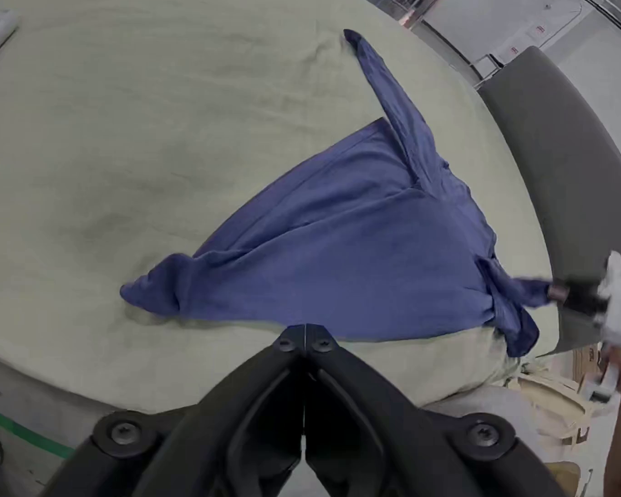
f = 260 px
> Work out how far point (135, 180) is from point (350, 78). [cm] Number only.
39.7
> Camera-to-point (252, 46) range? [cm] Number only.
29.8
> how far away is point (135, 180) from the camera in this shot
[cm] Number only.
17.9
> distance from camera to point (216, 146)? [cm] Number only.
22.6
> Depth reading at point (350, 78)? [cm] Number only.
39.4
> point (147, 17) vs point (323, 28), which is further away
point (323, 28)
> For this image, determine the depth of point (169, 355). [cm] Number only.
16.0
